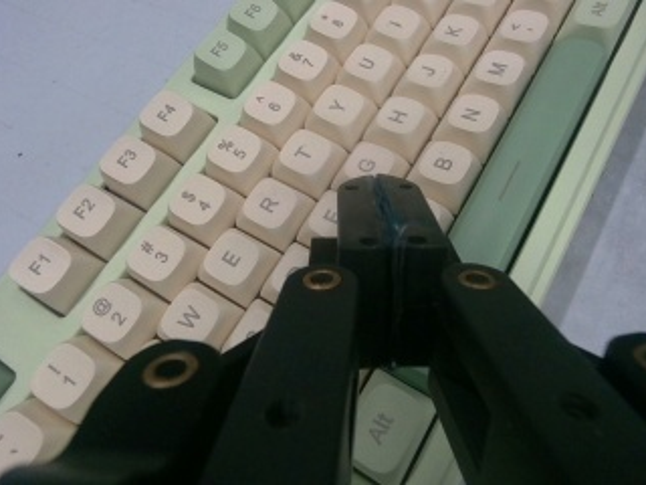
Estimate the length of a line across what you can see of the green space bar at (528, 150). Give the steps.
Physical size ≈ 1.7 cm
Endpoints: (504, 138), (558, 165)
Apparent size = √((558 − 504)² + (165 − 138)²) = 60 px
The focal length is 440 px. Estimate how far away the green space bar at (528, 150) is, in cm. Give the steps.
Distance = focal length × physical size / apparent size = 440 × 1.7 / 60 = 12.5 cm
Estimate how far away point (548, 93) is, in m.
0.13
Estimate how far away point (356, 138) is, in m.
0.13
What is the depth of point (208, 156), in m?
0.13
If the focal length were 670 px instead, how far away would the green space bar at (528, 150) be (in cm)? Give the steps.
Distance = focal length × physical size / apparent size = 670 × 1.7 / 60 = 19.0 cm
